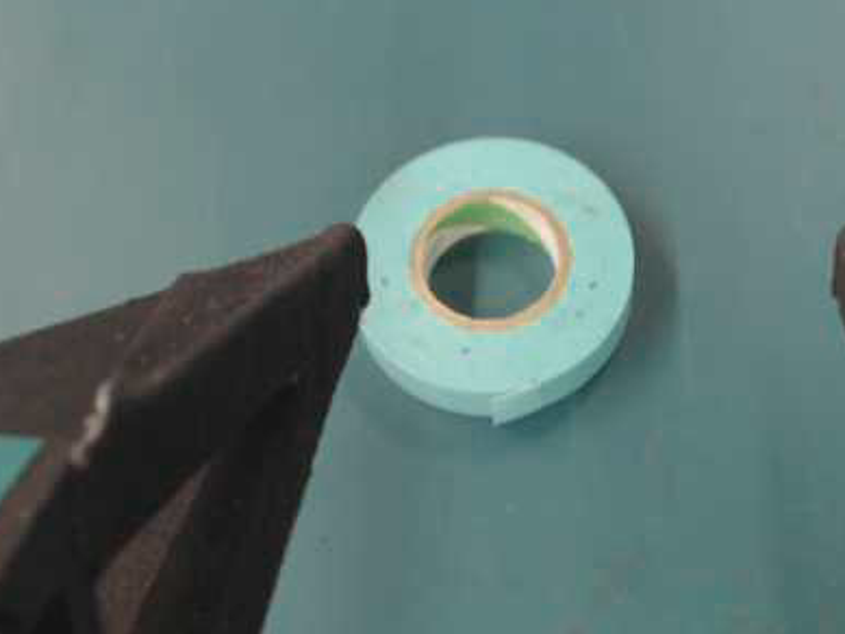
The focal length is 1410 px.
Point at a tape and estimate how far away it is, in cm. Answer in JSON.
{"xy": [500, 370], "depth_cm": 25.0}
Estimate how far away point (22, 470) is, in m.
0.084
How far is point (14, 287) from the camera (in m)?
0.272
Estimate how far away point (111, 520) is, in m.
0.092
